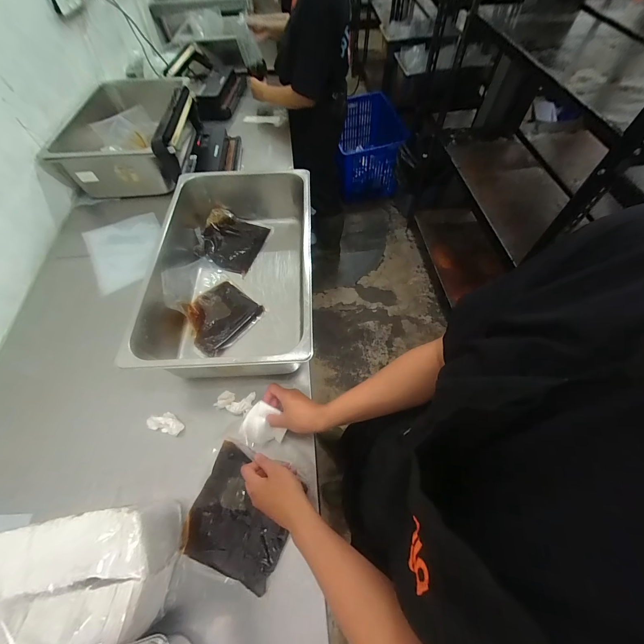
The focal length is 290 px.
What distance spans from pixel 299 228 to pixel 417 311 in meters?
1.139

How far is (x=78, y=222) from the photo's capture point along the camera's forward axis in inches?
36.28

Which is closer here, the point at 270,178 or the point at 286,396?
the point at 286,396

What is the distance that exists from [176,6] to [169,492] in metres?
2.548

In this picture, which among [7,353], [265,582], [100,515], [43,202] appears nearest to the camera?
[100,515]

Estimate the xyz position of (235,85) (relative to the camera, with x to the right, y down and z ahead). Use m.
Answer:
(-0.387, -1.048, 1.287)

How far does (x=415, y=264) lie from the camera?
192.3cm

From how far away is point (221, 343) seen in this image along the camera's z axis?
0.641m

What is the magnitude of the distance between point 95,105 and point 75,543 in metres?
1.382

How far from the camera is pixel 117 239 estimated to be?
0.824 m

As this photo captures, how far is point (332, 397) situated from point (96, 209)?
1208 mm

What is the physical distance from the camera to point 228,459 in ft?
1.679

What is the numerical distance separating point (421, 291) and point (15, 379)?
1.791m

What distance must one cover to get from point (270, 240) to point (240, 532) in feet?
2.167

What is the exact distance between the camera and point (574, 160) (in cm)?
139.5

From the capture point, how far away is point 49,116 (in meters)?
0.895

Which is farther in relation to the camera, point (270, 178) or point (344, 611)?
point (270, 178)

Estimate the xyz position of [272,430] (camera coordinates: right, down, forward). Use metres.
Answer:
(-0.091, 0.199, 0.530)

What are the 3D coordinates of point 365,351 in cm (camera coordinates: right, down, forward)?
(23.5, 16.0, 158.9)

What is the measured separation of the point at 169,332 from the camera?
62.2 centimetres

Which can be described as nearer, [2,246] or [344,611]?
[344,611]

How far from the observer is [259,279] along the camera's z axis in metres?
0.743

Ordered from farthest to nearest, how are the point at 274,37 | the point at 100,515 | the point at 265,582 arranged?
1. the point at 274,37
2. the point at 265,582
3. the point at 100,515
